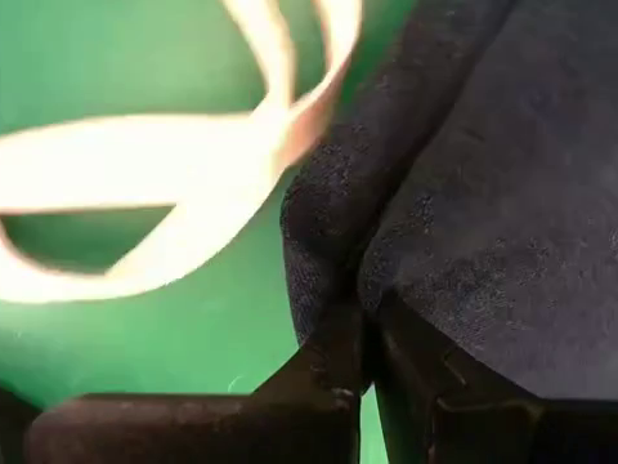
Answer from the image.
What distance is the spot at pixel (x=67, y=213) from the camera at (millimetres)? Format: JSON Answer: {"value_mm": 145}
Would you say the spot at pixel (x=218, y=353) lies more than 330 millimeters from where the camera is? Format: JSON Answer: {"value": false}
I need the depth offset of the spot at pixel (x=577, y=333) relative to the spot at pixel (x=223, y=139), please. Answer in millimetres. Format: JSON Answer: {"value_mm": 22}
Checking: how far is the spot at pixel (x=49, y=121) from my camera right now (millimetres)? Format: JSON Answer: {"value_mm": 134}
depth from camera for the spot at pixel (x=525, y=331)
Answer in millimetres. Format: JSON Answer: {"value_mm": 147}
